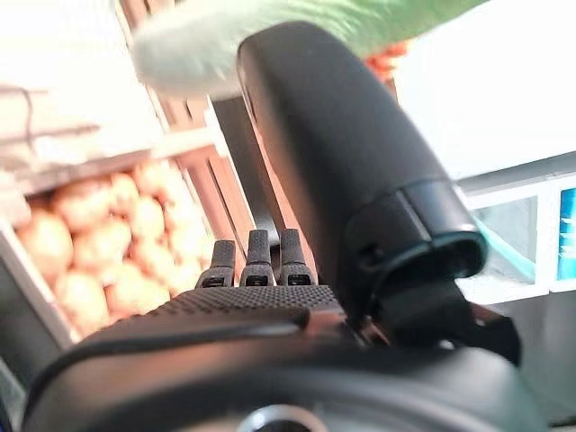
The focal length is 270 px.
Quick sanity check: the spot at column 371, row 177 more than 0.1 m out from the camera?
no
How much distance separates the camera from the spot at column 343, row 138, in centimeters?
6.2 cm or so.
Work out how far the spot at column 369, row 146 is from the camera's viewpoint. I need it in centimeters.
Depth: 6.0 cm.
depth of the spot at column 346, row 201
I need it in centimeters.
It's about 5.8 cm away.
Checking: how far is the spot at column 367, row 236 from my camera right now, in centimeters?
I'd say 5.5 cm.
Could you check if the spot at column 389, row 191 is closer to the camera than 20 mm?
no
